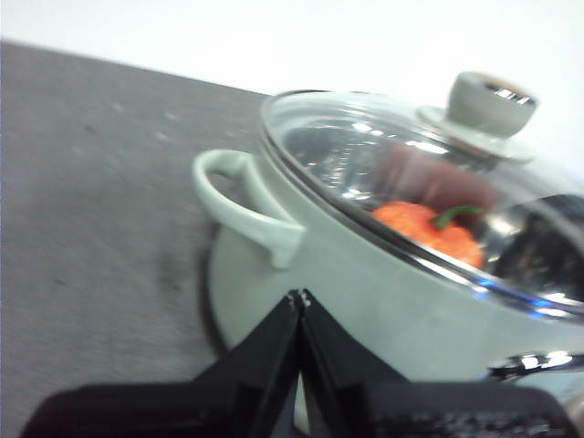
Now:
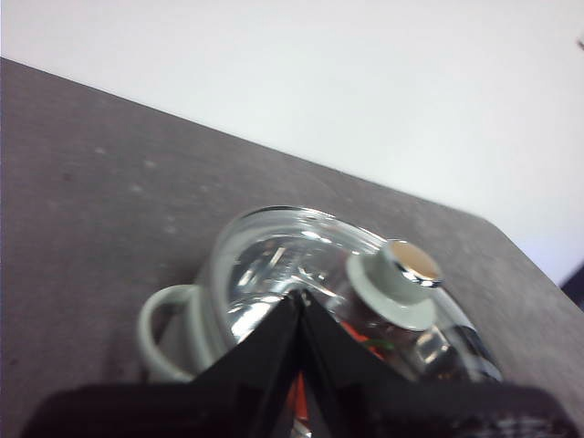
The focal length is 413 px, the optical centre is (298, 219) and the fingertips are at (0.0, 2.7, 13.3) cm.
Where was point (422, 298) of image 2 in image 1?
[517, 126]
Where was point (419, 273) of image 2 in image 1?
[512, 92]
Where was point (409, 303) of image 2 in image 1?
[501, 133]
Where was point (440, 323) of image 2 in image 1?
[531, 188]
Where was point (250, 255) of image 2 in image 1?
[297, 145]
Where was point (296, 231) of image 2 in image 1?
[342, 123]
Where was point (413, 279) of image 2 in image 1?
[508, 96]
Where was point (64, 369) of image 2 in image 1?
[116, 287]
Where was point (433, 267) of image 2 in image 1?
[527, 91]
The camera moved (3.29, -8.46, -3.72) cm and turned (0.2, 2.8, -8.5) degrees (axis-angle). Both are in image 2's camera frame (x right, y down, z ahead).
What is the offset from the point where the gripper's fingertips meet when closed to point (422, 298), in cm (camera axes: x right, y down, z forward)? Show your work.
Match in image 1: (517, 126)
Lens distortion: small
Corrected for the turn = (517, 126) rotated by (-0.2, -2.8, 8.5) degrees = (503, 161)
Shift in y = 161 - 298 = -137 px
Pixels from centre = 161 - 219 = -58 px
Depth = (focal length · move down - pixels from centre · move ahead) / shift = (413 · (-8.46) - (-58) · (-3.72)) / (-137) = (-3493.98 - 215.76) / (-137) = -3709.74 / (-137) = 27.1 cm
Right of the camera = (x - centre x) · depth / focal length = (422 - 298) · 27.1 / 413 = 8.1 cm
Down from the camera = (y - centre y) · depth / focal length = (298 - 219) · 27.1 / 413 = 5.2 cm
Offset = (right, down, depth) - fingertips = (8.1, 5.2, 27.1) - (0.0, 2.7, 13.3) = (8.1, 2.5, 13.8) cm
Between the fingers? no
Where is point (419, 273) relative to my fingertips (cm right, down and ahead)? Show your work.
Match in image 1: (512, 92)
Lens distortion: small
Corrected for the turn = (512, 92) rotated by (-0.2, -2.8, 8.5) degrees = (503, 127)
Shift in y = 127 - 273 = -146 px
Pixels from centre = 127 - 219 = -92 px
Depth = (focal length · move down - pixels from centre · move ahead) / shift = (413 · (-8.46) - (-92) · (-3.72)) / (-146) = (-3493.98 - 342.24) / (-146) = -3836.22 / (-146) = 26.3 cm
Right of the camera = (x - centre x) · depth / focal length = (419 - 298) · 26.3 / 413 = 7.7 cm
Down from the camera = (y - centre y) · depth / focal length = (273 - 219) · 26.3 / 413 = 3.4 cm
Offset = (right, down, depth) - fingertips = (7.7, 3.4, 26.3) - (0.0, 2.7, 13.3) = (7.7, 0.7, 13.0) cm
Between the fingers? no
